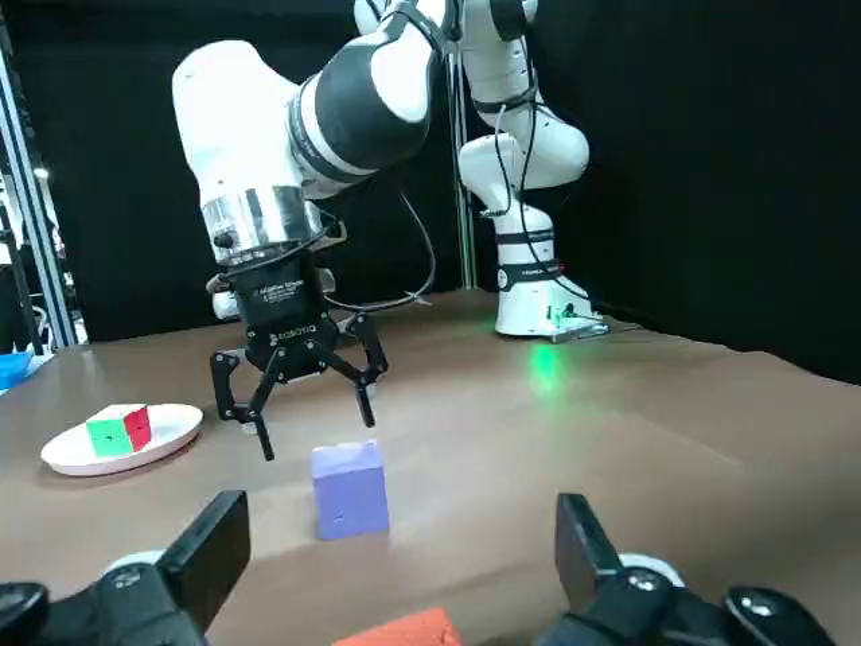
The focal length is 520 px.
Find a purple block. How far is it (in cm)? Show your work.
Position in the image: (345, 470)
Opposite edges: (344, 445), (354, 534)
Apparent size = √((354 - 344)² + (534 - 445)²) = 90 px
Actual size ≈ 7.7 cm
Depth = focal length × actual size / apparent size = 520 × 7.7 / 90 = 44.5 cm
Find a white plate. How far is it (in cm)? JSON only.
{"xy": [70, 454], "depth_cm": 63.9}
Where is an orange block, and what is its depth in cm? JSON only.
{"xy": [408, 626], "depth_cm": 26.6}
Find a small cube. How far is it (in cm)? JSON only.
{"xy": [121, 431], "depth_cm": 63.3}
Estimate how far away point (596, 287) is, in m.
1.114
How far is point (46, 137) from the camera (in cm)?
125.9
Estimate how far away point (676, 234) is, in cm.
90.4
